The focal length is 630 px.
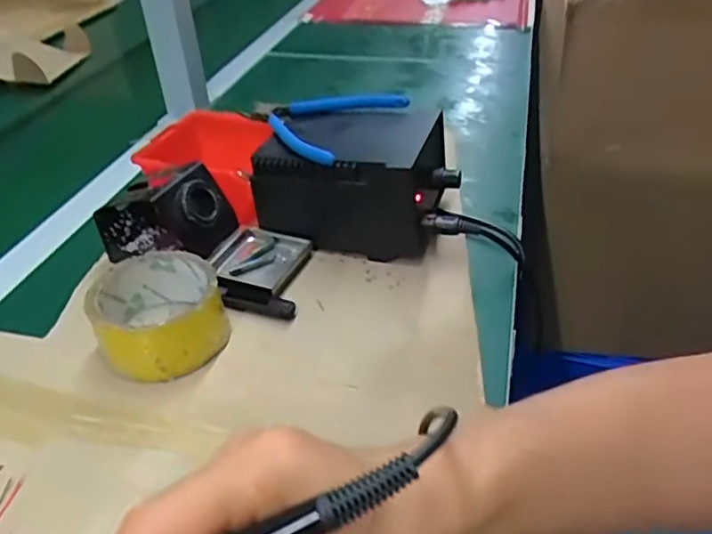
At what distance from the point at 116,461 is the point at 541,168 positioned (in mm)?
721

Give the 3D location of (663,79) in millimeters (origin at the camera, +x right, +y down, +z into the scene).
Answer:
(357, -218, 730)

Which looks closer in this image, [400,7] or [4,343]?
[4,343]

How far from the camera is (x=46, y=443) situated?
37.7 cm

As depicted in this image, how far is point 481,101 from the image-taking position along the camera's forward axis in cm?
76.9

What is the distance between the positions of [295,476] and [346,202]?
12.01 inches

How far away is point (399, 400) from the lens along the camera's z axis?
0.40m

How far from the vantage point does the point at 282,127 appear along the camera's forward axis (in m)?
0.52

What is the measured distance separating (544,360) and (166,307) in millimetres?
750

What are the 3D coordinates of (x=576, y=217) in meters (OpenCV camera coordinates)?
(0.356, -0.080, 1.015)

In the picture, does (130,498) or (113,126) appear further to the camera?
(113,126)

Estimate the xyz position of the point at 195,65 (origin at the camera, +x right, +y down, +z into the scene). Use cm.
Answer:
(-18.8, -23.6, 73.7)

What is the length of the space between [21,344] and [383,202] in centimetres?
28.0

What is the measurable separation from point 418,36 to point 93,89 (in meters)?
0.65

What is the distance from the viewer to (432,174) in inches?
20.31

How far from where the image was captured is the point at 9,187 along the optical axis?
1089 millimetres

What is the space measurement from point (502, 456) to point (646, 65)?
61.3cm

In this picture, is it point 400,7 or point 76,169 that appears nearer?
point 400,7

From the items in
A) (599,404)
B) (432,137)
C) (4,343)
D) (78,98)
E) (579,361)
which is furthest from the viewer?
(78,98)

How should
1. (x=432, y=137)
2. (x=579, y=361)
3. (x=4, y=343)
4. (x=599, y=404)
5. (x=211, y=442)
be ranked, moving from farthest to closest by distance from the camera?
(x=579, y=361), (x=432, y=137), (x=4, y=343), (x=211, y=442), (x=599, y=404)

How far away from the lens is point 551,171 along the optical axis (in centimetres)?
90.5

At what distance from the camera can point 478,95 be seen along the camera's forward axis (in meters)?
0.79

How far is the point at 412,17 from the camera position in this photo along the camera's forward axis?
113.0 cm
